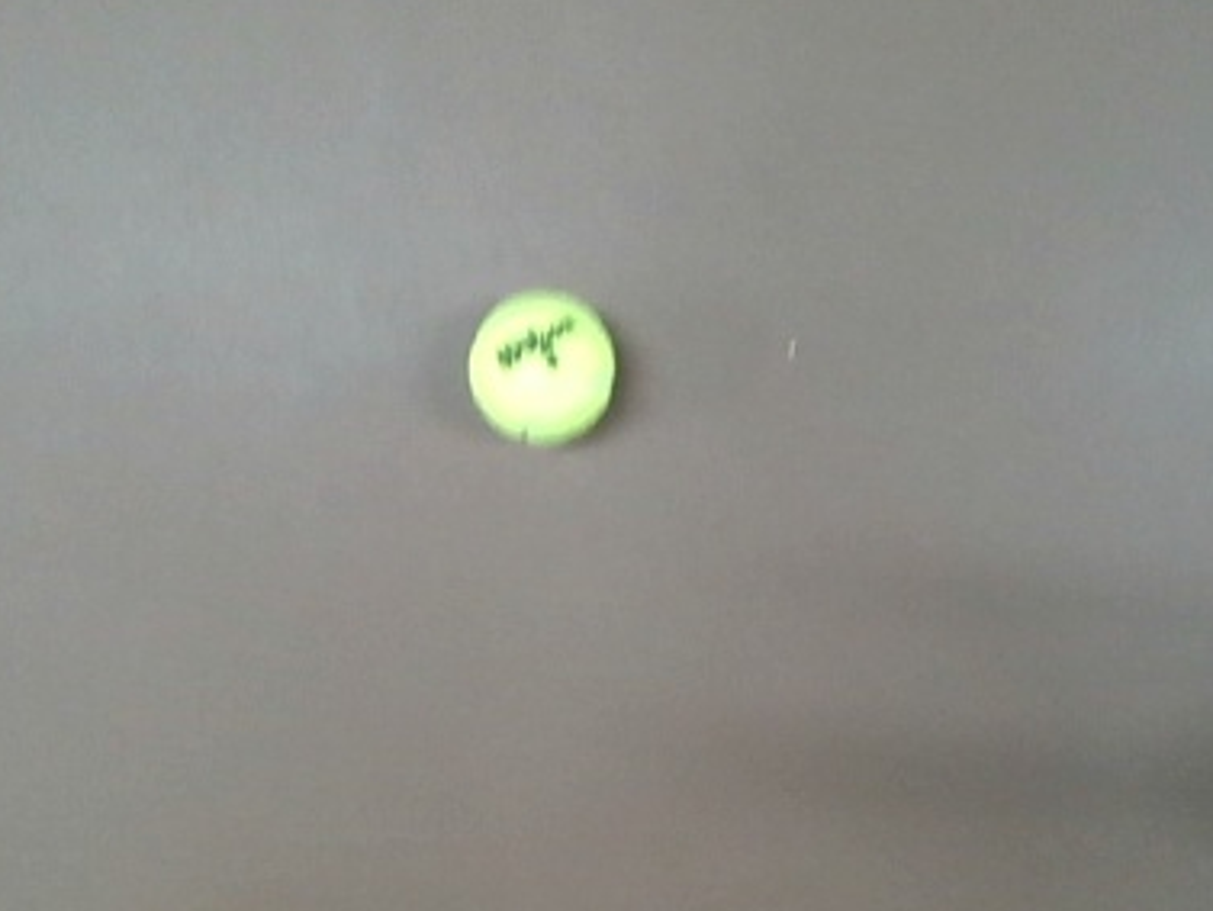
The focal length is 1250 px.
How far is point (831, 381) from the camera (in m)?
0.622
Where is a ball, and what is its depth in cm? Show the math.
Pixel: (542, 368)
Endpoints: (543, 291), (543, 445)
Apparent span = 445 - 291 = 154 px
True span ≈ 7.2 cm
Distance from the camera = focal length · true span / apparent span = 1250 · 7.2 / 154 = 58.4 cm
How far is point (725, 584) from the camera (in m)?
0.640
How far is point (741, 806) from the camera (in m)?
0.657
